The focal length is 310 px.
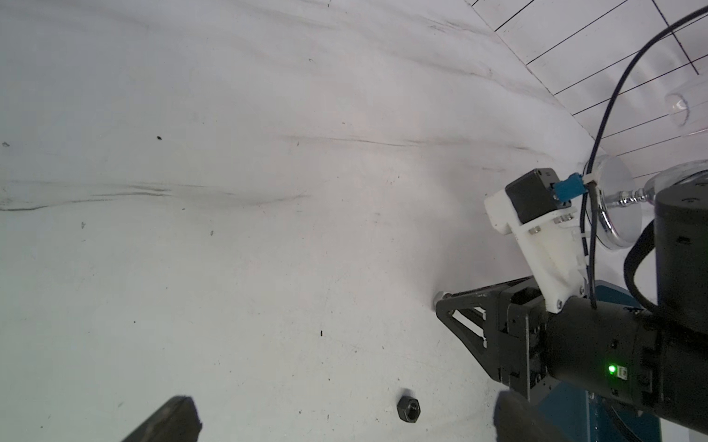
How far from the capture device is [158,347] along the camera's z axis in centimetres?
18.7

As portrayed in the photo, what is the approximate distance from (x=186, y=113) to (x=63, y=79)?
0.229 ft

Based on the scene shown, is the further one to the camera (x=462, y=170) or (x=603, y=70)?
(x=603, y=70)

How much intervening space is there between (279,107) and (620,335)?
277 millimetres

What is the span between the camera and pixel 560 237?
234 mm

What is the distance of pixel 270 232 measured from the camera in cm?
23.9

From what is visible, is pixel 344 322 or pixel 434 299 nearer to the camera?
pixel 344 322

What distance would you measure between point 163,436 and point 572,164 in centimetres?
61.3

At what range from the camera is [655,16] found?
419 mm

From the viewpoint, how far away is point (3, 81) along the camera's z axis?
16.6cm

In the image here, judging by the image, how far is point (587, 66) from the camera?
484 millimetres

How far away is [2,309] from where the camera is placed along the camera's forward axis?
5.96 inches

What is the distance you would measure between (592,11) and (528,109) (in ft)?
0.398

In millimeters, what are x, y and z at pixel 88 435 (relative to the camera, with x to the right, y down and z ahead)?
(-149, 112, 162)

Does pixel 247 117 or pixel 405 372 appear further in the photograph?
pixel 405 372

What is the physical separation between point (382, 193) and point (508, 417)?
23.3 centimetres

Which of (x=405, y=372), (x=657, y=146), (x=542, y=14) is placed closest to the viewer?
(x=405, y=372)

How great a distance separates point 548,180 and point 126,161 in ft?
0.940

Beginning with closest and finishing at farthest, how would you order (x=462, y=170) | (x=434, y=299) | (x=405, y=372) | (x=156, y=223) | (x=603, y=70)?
(x=156, y=223) → (x=405, y=372) → (x=434, y=299) → (x=462, y=170) → (x=603, y=70)

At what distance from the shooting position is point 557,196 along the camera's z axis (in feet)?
0.752

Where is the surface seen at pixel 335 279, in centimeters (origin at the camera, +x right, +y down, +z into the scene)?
(-1.7, 4.6, 26.4)

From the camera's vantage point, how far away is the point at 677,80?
47.2 centimetres

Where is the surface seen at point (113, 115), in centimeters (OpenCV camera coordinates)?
(-15.6, -6.4, 19.4)
